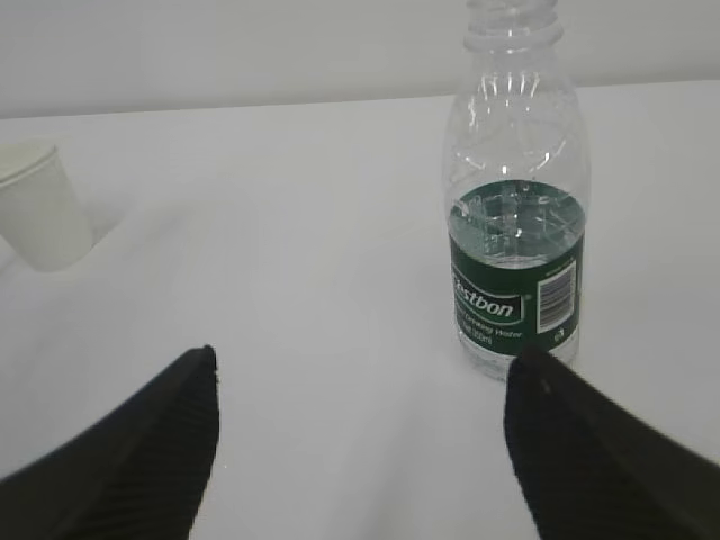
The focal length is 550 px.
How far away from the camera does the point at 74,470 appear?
0.074 metres

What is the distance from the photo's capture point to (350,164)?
47.0cm

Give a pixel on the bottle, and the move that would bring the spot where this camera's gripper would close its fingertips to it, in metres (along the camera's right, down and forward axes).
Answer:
(518,259), offset (0.064, -0.022, 0.103)

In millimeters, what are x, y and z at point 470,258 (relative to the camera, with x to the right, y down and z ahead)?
(46, 4, 236)

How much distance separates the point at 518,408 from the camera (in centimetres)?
11.1

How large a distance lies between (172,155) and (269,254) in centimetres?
22.0

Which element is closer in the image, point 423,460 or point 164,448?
point 164,448

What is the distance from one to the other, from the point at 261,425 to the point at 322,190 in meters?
0.216

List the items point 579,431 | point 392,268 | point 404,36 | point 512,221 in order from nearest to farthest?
1. point 579,431
2. point 512,221
3. point 392,268
4. point 404,36

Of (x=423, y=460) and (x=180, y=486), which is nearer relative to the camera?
(x=180, y=486)

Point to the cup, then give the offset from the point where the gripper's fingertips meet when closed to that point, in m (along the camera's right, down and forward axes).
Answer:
(39,209), offset (-0.225, -0.054, 0.269)

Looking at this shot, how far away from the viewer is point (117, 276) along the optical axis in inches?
15.87

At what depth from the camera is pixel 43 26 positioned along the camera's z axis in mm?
602

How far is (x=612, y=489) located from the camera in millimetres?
73

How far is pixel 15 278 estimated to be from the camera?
1.391 ft

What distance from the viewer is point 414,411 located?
0.269 m

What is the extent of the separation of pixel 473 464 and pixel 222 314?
0.182 m

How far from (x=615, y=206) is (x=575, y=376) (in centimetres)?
29.4

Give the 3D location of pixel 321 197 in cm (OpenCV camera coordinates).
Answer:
(-3.3, -4.2, 43.7)
